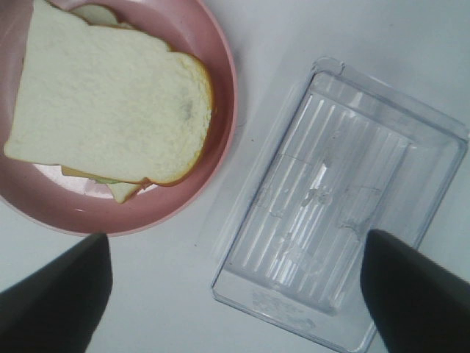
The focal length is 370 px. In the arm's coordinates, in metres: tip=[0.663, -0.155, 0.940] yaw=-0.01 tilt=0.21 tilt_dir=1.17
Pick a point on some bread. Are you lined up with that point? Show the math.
Bread: pixel (113, 106)
Spot straight below the gripper: (213, 167)
Gap right in the picture ≈ -0.069 m
Gap up in the picture ≈ 0.047 m
Picture right, in the arm's axes = (cos(yaw), sin(yaw)) = (cos(-0.01), sin(-0.01)) = (1.000, -0.010)
Picture up, in the arm's axes = (-sin(yaw), cos(yaw)) = (0.010, 1.000)
Move = gap right × picture right + gap up × picture up = -0.069 × (1.000, -0.010) + 0.047 × (0.010, 1.000) = (-0.069, 0.048) m
Target = tip + move = (0.663, -0.155) + (-0.069, 0.048) = (0.594, -0.107) m
Length of the move = √((-0.069)² + 0.048²) = 0.084 m
Lined up (within 0.02 m)? 0.084 ≥ 0.02, so no
